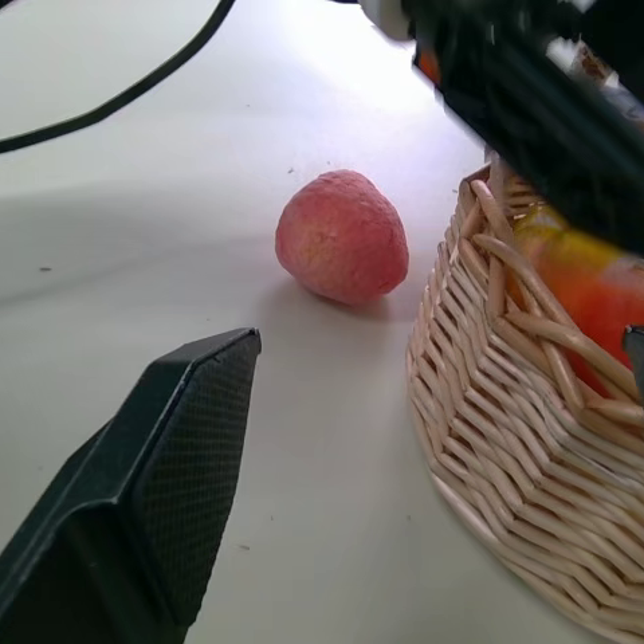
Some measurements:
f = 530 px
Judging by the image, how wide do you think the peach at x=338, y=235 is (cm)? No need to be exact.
6 cm.

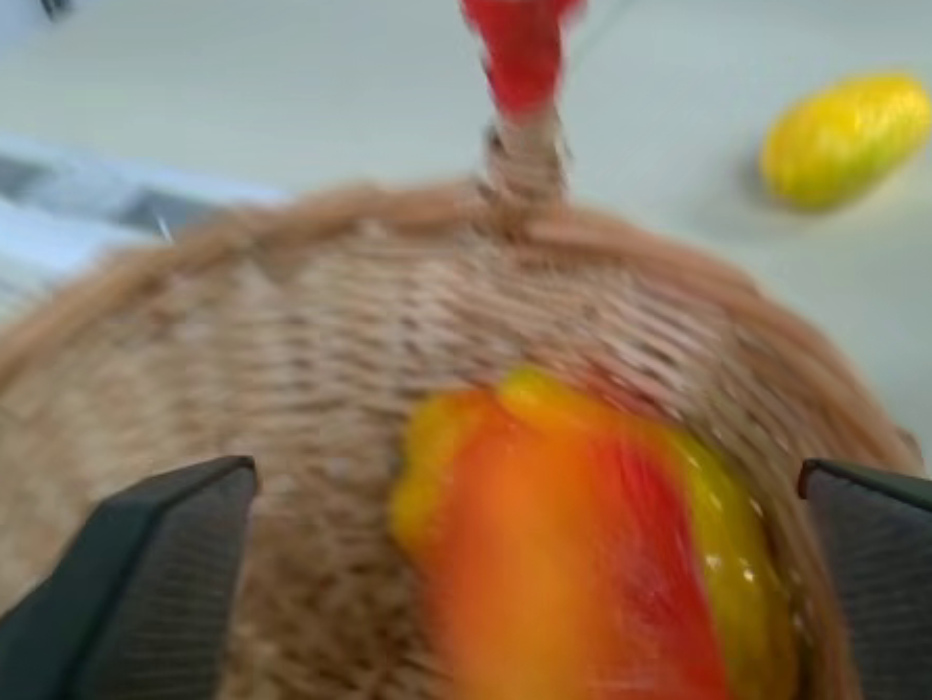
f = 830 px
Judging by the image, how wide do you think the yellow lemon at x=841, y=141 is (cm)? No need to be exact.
4 cm.

